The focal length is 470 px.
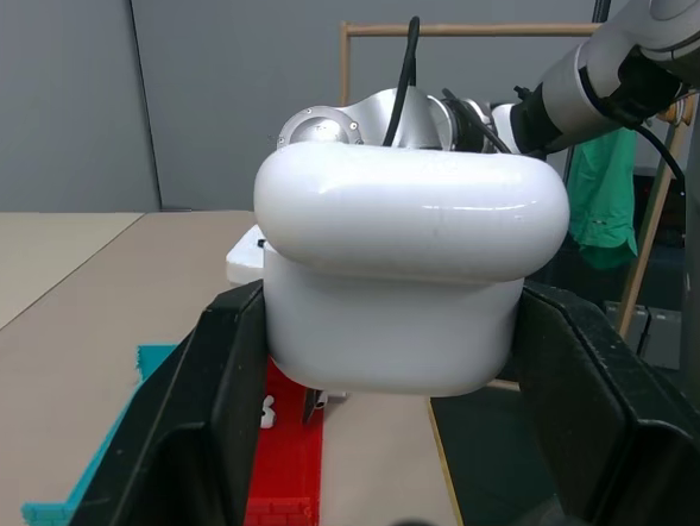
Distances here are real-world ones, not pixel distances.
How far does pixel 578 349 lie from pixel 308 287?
0.045 metres

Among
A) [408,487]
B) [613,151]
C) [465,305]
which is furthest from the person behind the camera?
[613,151]

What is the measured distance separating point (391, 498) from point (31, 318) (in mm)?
397

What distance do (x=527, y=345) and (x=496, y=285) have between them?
14mm

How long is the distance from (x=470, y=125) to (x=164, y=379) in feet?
1.045

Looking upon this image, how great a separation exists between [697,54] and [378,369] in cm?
27.8

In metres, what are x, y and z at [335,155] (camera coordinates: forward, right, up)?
(0.076, -0.002, 0.017)

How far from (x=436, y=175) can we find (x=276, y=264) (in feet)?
0.108

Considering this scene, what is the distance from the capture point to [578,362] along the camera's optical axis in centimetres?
6.9

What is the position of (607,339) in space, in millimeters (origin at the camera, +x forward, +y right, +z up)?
(70, 39, -12)

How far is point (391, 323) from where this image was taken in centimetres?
8.7

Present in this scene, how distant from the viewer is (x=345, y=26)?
2.726ft

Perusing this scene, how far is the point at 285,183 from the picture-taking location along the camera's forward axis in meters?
0.074

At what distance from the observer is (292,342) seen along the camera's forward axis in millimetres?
90

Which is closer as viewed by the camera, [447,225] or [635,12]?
[447,225]

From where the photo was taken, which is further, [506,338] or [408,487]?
[408,487]

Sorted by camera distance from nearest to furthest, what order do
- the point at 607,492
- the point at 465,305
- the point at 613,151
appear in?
the point at 607,492
the point at 465,305
the point at 613,151

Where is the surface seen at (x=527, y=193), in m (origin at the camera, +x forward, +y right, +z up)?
(0.073, 0.028, 0.011)

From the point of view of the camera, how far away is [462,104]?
0.343 metres

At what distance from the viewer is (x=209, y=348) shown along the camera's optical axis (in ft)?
0.233

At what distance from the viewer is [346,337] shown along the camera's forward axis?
88 millimetres

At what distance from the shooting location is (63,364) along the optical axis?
0.380 metres

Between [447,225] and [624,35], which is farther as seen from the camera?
[624,35]
